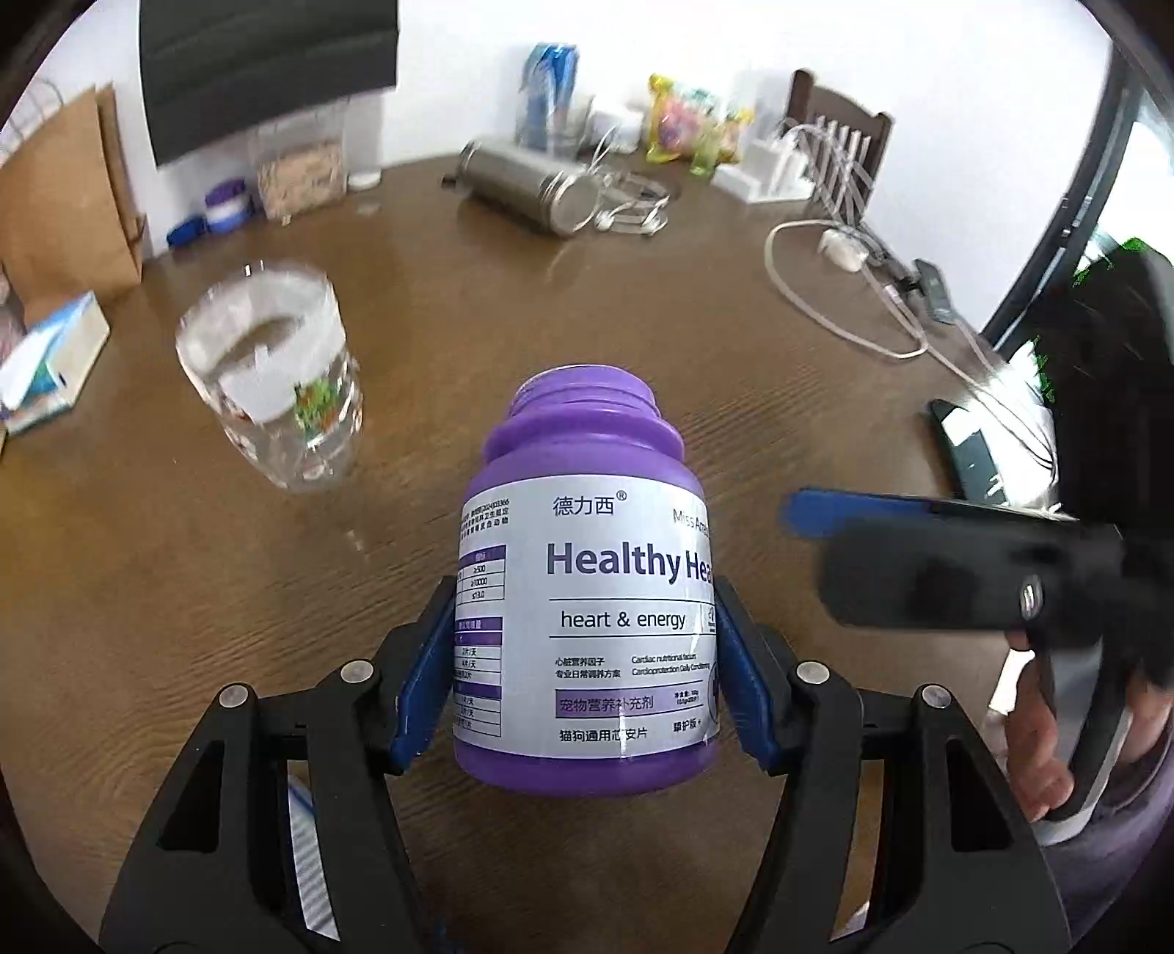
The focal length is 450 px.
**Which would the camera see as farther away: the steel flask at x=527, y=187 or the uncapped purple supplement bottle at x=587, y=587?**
steel flask

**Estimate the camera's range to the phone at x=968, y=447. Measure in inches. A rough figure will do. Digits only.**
11

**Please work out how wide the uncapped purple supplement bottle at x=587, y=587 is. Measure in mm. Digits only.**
54

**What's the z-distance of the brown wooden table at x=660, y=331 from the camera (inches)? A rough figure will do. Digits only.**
12

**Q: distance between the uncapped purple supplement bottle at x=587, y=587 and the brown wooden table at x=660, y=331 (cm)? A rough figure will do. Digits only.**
25

